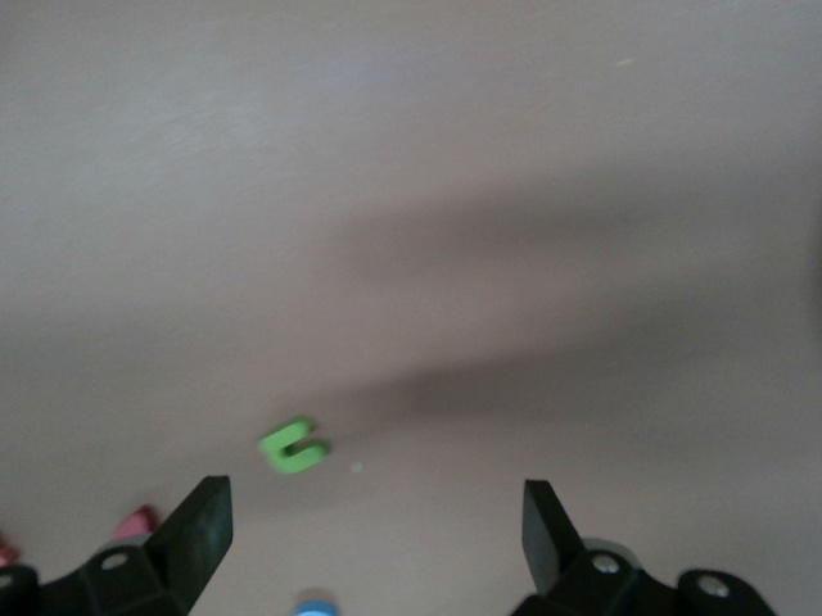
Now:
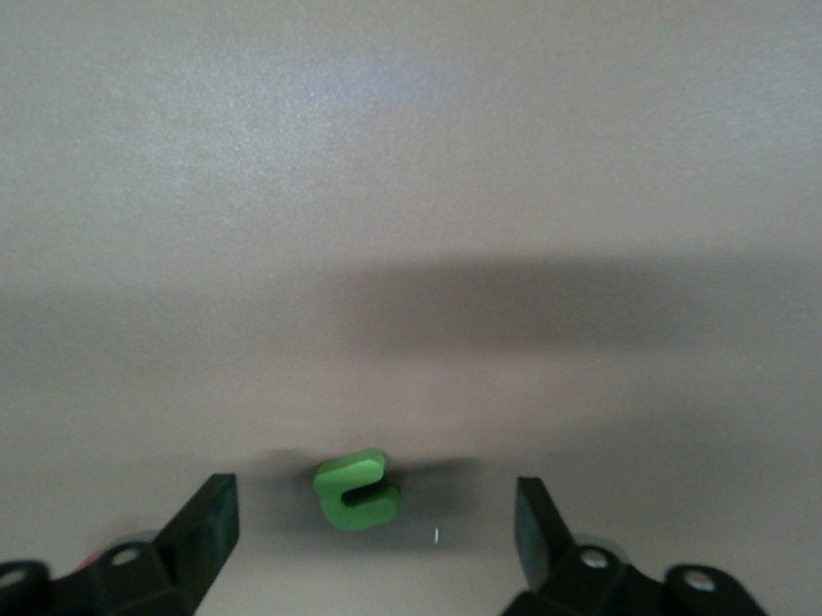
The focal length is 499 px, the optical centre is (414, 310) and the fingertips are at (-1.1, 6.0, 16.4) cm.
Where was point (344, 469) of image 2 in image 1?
[282, 431]
